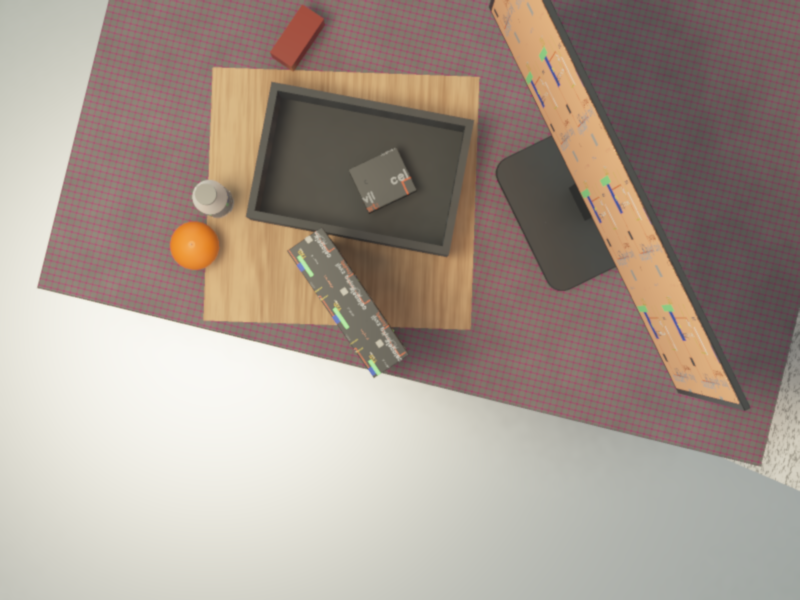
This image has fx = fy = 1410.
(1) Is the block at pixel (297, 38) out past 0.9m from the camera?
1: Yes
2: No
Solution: 1
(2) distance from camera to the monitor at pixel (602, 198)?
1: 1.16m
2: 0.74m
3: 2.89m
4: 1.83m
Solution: 4
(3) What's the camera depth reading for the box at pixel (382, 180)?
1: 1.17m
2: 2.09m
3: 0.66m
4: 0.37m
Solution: 2
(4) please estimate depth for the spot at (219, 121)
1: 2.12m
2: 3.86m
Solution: 1
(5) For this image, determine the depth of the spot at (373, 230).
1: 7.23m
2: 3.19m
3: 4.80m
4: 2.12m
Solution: 4
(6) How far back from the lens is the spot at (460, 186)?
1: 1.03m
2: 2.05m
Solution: 2
